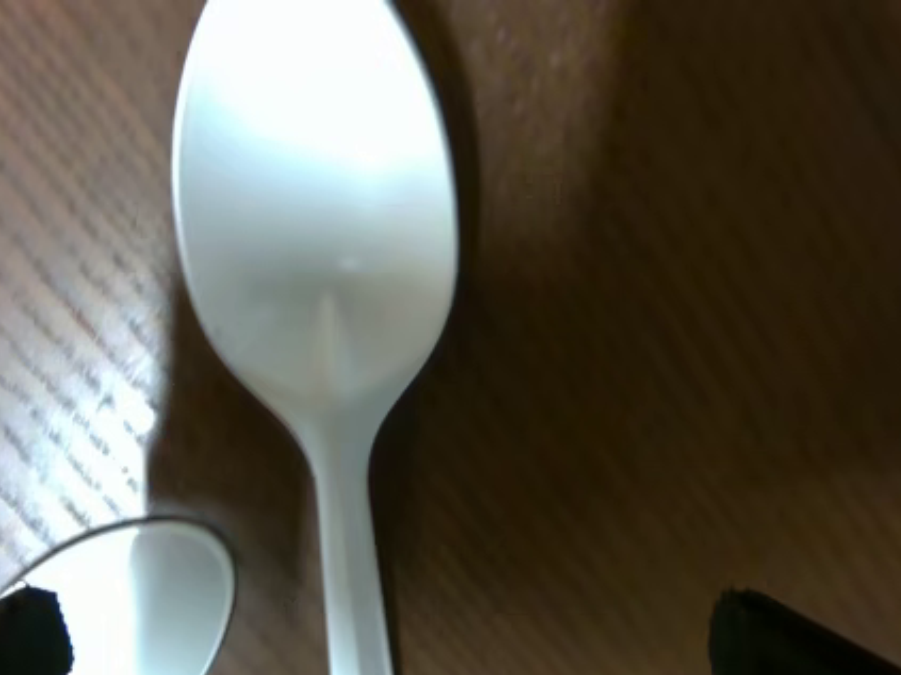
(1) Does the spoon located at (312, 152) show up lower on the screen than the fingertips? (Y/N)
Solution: N
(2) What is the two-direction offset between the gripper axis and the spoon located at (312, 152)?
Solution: left by 0.8 cm; up by 5.9 cm
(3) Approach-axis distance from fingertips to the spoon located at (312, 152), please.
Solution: 2.7 cm
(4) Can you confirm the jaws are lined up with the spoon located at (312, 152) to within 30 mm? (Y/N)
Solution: N
